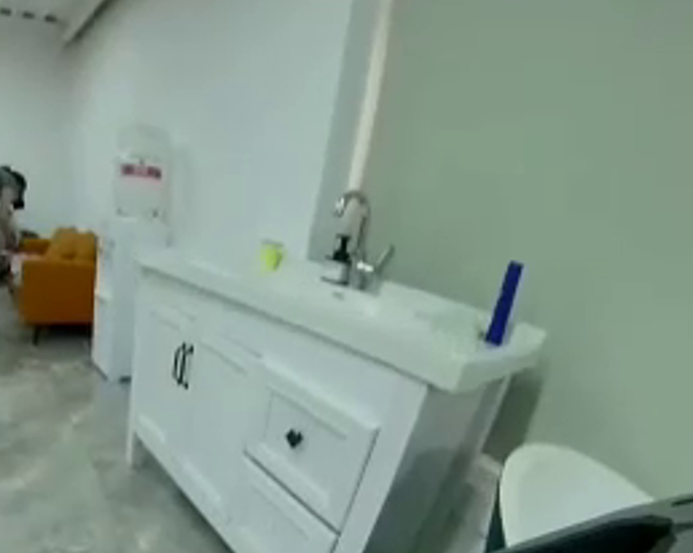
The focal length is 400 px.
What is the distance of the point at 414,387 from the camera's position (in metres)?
0.584

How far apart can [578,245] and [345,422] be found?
0.777 m

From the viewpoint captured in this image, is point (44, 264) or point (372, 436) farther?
point (44, 264)

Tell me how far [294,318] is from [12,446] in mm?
1275

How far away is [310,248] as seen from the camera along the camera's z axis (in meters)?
1.410

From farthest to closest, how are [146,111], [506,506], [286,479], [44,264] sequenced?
[146,111], [44,264], [286,479], [506,506]

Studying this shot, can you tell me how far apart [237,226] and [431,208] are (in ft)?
2.521

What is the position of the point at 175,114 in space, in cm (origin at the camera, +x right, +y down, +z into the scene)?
(-84.8, -90.9, 207.4)

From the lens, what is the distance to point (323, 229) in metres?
1.447

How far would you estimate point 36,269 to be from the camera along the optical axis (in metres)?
1.999

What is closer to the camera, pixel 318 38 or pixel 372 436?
pixel 372 436

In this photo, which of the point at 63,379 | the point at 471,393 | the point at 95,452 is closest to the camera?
the point at 471,393

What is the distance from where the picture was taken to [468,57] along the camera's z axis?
1.266 meters

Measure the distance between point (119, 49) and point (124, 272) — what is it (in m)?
2.018

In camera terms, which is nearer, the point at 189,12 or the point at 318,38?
the point at 318,38

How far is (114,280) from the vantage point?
182.5cm

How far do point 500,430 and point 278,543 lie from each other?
687 millimetres

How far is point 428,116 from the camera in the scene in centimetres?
134.5

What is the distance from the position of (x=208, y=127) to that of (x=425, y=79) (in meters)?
1.008

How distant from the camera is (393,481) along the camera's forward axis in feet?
1.950

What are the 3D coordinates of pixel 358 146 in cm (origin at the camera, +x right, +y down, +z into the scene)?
(5.1, -44.9, 147.6)

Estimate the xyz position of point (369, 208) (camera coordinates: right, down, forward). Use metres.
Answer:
(0.063, -0.184, 1.155)

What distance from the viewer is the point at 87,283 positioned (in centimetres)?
223.1
